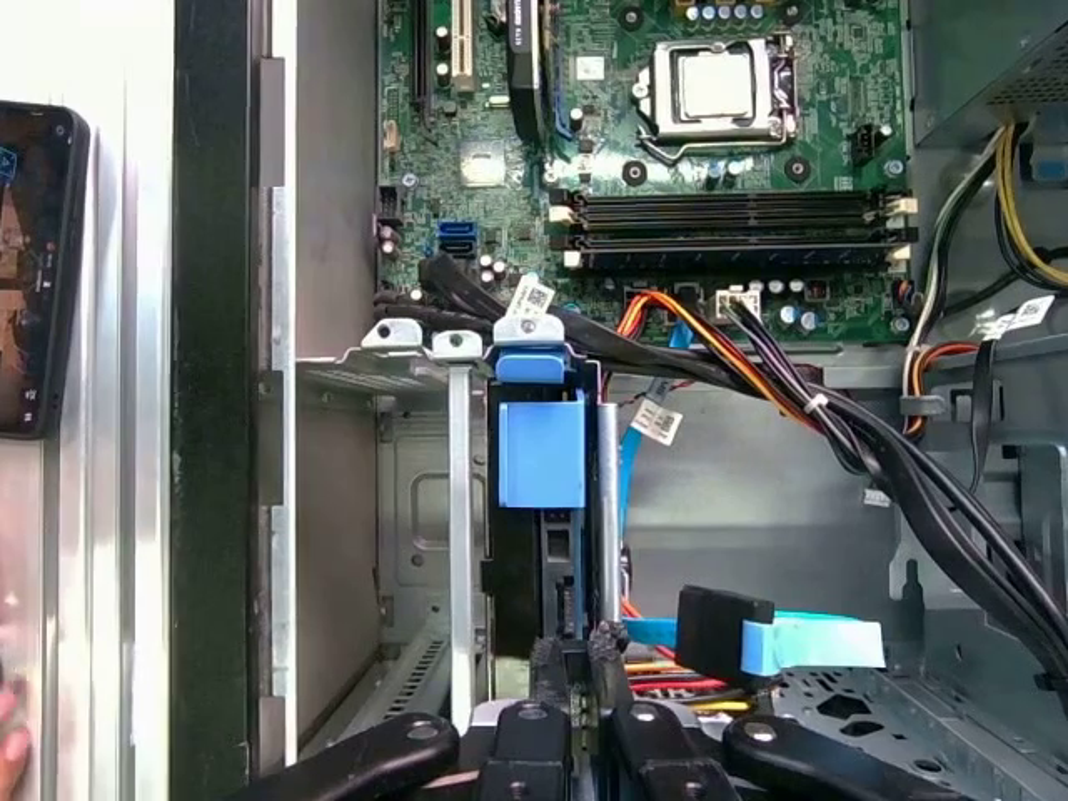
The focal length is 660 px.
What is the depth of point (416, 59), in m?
0.303
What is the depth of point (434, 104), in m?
0.310
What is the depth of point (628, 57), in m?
0.307
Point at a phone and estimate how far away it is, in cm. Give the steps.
Location: (42, 137)
Opposite edges: (45, 105), (45, 436)
Size in the image = 436 - 105 = 331 px
Actual size ~ 16.4 cm
Depth = focal length * actual size / size in the image = 660 * 16.4 / 331 = 32.7 cm
